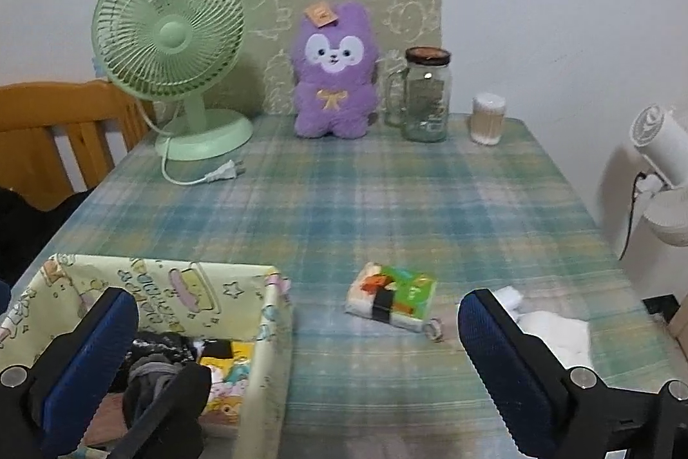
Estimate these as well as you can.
Operator: If the photo were a map with north at the top, would the purple plush be south of the printed tissue pack?
Robot: no
Operator: Which wording, farther from or closer to, turns 'the printed tissue pack is ___ the lens than the purple plush' into a correct statement?
Robot: closer to
Operator: Counting pixel rows from the top of the image, which of the purple plush or the printed tissue pack has the higher row index?
Robot: the printed tissue pack
